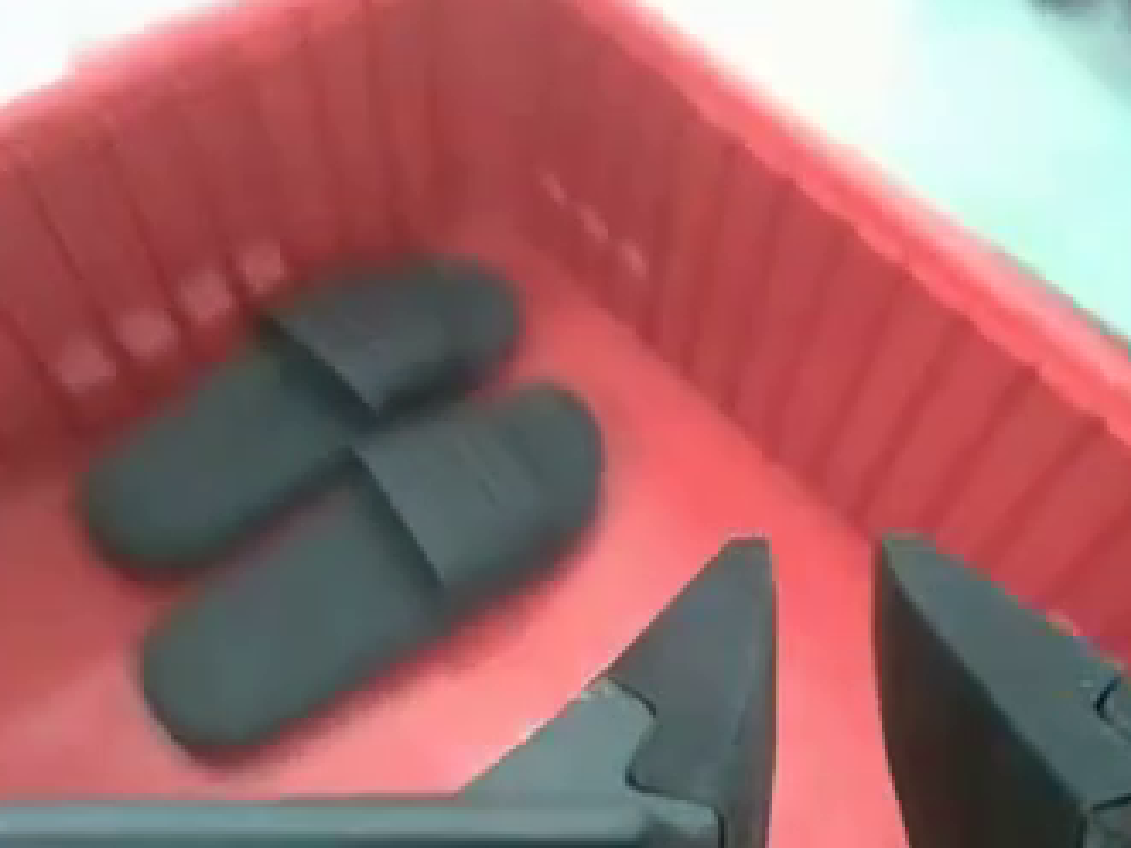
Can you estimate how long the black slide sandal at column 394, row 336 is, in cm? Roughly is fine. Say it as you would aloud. twenty-three centimetres
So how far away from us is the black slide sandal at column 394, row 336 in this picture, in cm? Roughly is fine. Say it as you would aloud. fifty-seven centimetres
